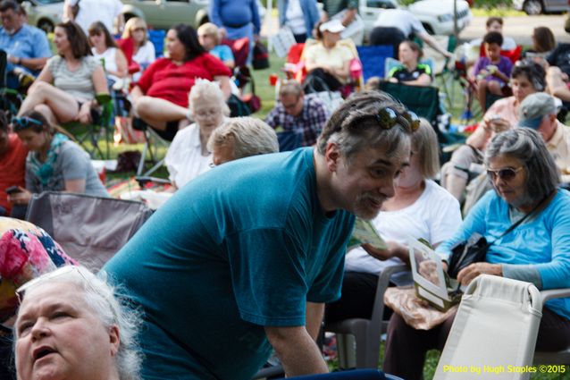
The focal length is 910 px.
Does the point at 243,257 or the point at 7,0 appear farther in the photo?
the point at 7,0

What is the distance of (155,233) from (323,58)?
374 inches

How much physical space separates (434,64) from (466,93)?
1186mm

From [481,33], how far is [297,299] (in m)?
22.4

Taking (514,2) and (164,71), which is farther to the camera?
(514,2)

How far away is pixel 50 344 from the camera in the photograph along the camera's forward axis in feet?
7.17

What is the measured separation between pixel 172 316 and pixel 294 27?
12757 millimetres

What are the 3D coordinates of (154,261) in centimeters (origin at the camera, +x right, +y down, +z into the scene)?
(-35, 19, 245)

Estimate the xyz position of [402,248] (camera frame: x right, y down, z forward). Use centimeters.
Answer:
(56, 28, 431)

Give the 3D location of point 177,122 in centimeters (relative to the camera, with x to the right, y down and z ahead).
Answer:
(-102, -63, 859)

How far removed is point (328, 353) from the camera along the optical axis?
4914mm

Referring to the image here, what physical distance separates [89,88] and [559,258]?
6.52 metres

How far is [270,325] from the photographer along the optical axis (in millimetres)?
2264

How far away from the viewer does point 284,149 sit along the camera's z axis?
22.9ft

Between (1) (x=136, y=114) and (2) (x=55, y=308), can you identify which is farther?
(1) (x=136, y=114)

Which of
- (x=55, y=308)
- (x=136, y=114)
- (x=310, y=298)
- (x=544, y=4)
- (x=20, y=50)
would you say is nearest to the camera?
(x=55, y=308)

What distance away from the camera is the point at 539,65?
7.46 m

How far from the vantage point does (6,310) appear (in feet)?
10.3

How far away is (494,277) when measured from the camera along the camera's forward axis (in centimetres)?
333

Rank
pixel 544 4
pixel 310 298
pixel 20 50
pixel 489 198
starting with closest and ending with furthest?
pixel 310 298
pixel 489 198
pixel 20 50
pixel 544 4

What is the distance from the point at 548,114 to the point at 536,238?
2.03 meters

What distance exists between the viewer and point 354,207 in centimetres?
233

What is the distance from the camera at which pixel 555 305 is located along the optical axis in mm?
3883
